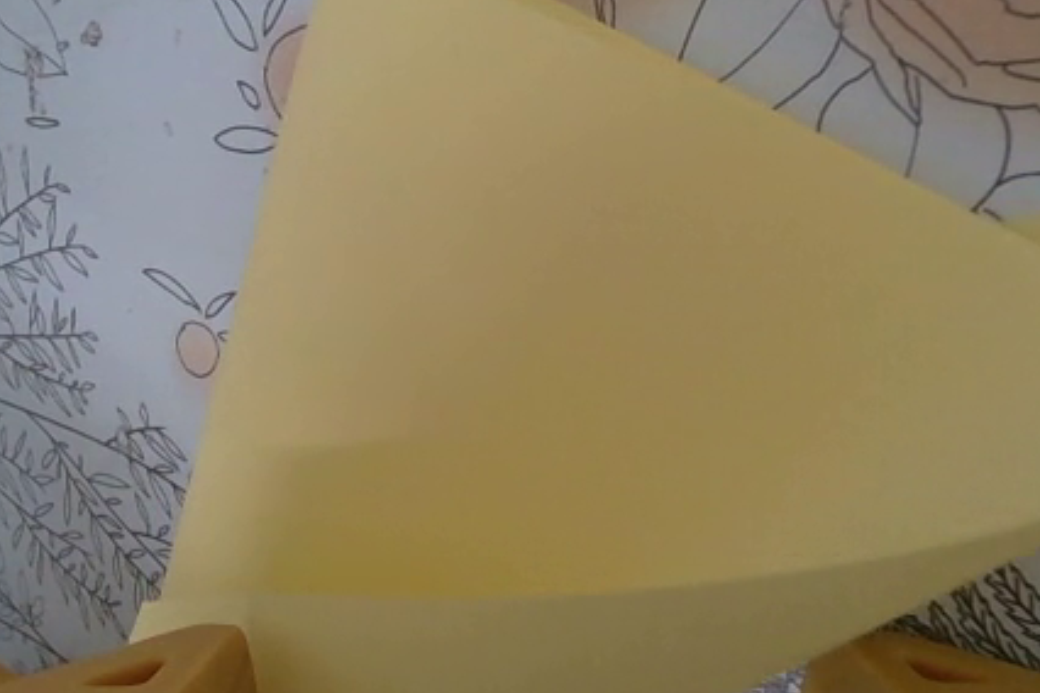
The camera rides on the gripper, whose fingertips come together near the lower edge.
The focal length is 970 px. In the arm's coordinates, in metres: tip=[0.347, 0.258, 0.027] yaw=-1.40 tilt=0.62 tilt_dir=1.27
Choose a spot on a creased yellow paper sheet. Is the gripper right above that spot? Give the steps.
Creased yellow paper sheet: pixel (621, 396)
Going straight down, the gripper lands at: (562, 648)
Offset right in the image ~ 0.005 m
Offset up in the image ~ 0.027 m
Image right, in the arm's axes = (cos(yaw), sin(yaw)) = (cos(-1.40), sin(-1.40)) = (0.170, -0.985)
Image up, in the arm's axes = (-sin(yaw), cos(yaw)) = (0.985, 0.170)
Move = offset right * image right + offset up * image up = 0.005 * (0.170, -0.985) + 0.027 * (0.985, 0.170) = (0.027, 0.000) m
Target = tip + move = (0.347, 0.258) + (0.027, 0.000) = (0.374, 0.258) m
Distance to move = sqrt(0.027**2 + 0.000**2) = 0.027 m
Lined up (within 0.02 m)? 0.027 >= 0.02, so no
